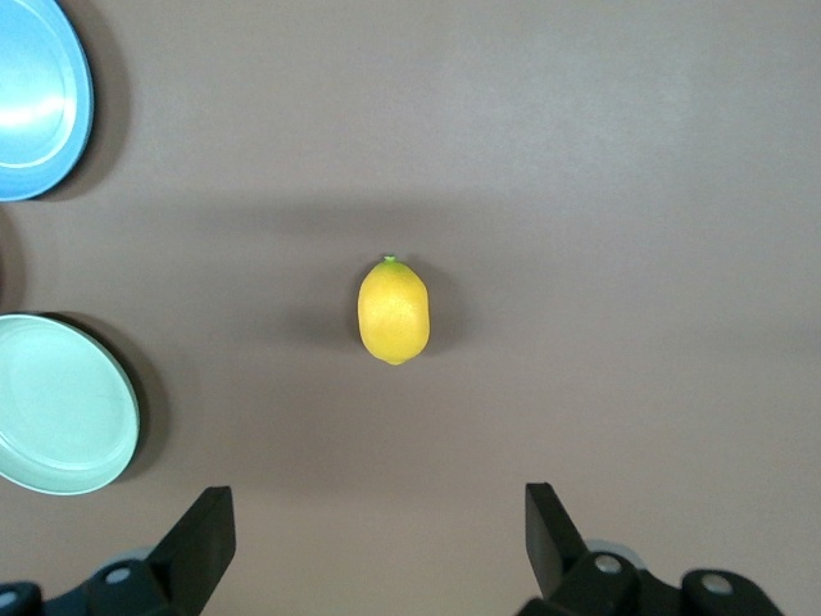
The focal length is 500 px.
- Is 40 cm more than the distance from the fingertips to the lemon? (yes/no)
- yes
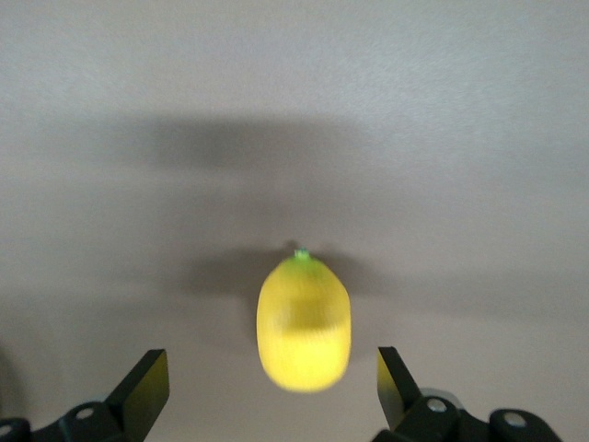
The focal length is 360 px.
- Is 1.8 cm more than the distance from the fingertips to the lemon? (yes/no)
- no
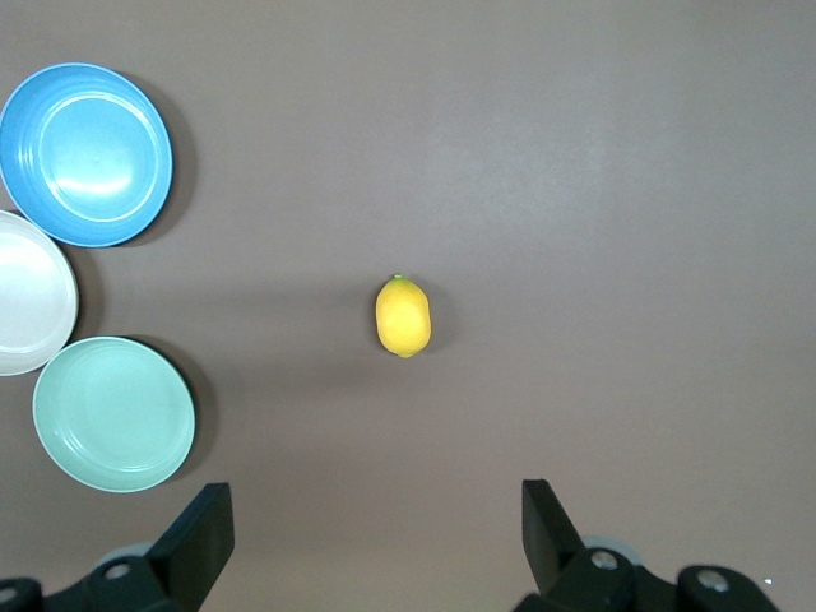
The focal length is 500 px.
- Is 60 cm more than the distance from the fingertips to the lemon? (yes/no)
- yes
